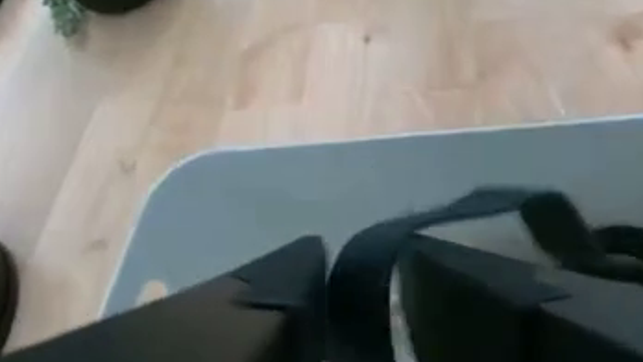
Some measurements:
For this image, determine the depth of pixel column 143, row 290.
[A] 31 cm
[B] 13 cm
[C] 20 cm
-> [C] 20 cm
what is distance of pixel column 621, row 12 to the camera
[A] 29 cm
[B] 12 cm
[C] 19 cm
[D] 7 cm
-> [A] 29 cm
Quick one: depth of pixel column 496, row 327?
[A] 7 cm
[B] 4 cm
-> [A] 7 cm
Work out which of pixel column 305, row 109 and pixel column 113, row 32 is closer to the camera.
[A] pixel column 305, row 109
[B] pixel column 113, row 32
-> [A] pixel column 305, row 109
Work out how far pixel column 496, row 327 is from pixel column 285, row 12.
[A] 8 cm
[B] 33 cm
[C] 16 cm
-> [B] 33 cm
Tell me the distance from the camera to pixel column 285, row 12.
[A] 79 cm
[B] 54 cm
[C] 37 cm
[D] 114 cm
-> [C] 37 cm
